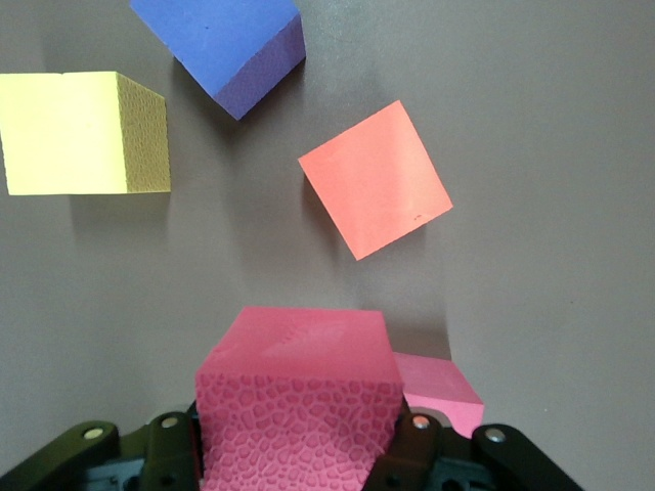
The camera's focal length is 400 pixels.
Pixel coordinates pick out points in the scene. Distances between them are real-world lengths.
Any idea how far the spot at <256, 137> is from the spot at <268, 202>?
4.3 centimetres

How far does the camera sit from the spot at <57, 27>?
24.8 centimetres

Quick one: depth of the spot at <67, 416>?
28.8 centimetres

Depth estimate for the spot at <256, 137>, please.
25.9 centimetres

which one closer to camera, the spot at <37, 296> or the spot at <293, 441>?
the spot at <293, 441>

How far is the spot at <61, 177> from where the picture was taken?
20.2 centimetres

